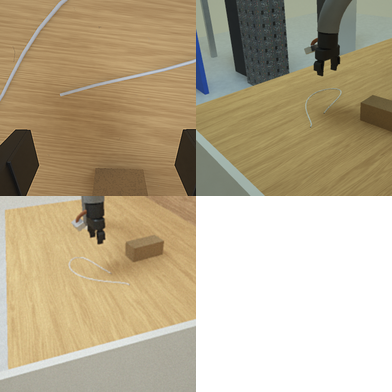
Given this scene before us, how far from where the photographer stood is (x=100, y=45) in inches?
7.76

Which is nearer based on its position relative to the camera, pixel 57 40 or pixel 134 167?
pixel 57 40

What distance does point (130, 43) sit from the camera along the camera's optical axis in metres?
0.193

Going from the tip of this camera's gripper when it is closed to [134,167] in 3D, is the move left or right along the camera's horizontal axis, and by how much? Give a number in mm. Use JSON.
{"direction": "right", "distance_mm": 54}

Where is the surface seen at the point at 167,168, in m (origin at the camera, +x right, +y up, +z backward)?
(0.109, -0.111, -0.272)

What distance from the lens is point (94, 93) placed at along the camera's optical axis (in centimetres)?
22.4

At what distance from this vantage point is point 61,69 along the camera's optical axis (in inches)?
8.41

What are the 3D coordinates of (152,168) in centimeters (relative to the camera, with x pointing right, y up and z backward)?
(8.6, -11.2, -27.4)

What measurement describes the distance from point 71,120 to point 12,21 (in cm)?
13.6

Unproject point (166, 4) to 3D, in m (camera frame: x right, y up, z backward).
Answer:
(0.069, 0.094, -0.174)

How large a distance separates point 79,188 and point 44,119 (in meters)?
0.148

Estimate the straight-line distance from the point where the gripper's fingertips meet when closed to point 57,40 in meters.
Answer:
0.151

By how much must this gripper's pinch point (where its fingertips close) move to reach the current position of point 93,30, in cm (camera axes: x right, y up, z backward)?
(-0.9, 9.8, -10.4)

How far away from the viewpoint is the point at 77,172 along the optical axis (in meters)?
0.290

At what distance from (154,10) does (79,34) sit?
8.2 centimetres

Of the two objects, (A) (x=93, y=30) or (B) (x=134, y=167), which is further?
(B) (x=134, y=167)

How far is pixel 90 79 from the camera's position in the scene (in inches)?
8.51

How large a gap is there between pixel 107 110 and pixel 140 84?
0.055 m

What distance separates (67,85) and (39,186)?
8.03 inches

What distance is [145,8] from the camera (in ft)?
0.580

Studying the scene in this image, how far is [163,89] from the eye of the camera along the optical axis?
0.214 meters

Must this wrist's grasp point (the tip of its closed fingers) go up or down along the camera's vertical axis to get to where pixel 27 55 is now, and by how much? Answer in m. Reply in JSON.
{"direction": "up", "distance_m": 0.075}

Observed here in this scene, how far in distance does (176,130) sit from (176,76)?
0.080m

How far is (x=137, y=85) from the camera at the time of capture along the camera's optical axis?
21.5cm
